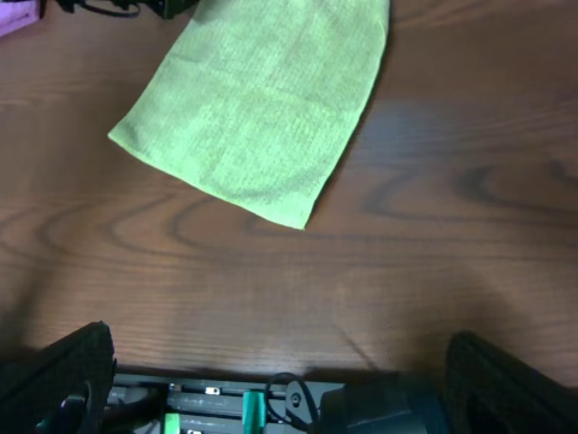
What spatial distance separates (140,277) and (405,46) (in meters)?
0.41

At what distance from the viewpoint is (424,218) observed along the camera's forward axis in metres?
0.39

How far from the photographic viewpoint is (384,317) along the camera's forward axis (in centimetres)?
37.4

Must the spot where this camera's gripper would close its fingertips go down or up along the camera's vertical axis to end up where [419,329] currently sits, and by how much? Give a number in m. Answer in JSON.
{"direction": "down", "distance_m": 0.069}

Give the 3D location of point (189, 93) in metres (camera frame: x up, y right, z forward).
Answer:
(0.164, -0.132, 0.514)

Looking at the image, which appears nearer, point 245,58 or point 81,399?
point 81,399

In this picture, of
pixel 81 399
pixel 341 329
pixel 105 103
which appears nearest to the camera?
pixel 81 399

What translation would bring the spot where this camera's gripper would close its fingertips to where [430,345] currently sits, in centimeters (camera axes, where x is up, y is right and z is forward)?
(-8.2, 13.1, 26.2)

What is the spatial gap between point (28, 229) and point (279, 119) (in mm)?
384

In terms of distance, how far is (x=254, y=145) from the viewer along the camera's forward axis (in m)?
0.46

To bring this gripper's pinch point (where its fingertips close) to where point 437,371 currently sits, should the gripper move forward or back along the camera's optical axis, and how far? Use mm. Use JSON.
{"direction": "forward", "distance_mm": 125}

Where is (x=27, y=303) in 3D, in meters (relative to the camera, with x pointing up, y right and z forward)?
(-0.112, -0.342, 0.497)

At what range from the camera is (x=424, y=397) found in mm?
211

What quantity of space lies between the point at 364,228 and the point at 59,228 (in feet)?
1.32

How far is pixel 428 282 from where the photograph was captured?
0.37m

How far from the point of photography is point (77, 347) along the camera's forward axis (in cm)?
8.2

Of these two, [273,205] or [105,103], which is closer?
[273,205]

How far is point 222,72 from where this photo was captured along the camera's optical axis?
50.8 centimetres

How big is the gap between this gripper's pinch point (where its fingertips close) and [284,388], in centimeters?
29.6

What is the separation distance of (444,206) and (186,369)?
31.6 cm

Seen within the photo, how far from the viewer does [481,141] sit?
395 mm

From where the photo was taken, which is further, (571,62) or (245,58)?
(245,58)

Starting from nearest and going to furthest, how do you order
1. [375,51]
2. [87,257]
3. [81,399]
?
[81,399] → [375,51] → [87,257]

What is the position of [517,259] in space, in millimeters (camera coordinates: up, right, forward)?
(-38, 206, 357)

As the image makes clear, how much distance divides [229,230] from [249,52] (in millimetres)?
238

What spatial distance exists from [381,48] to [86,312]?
471 millimetres

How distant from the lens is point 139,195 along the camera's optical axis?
1.619 feet
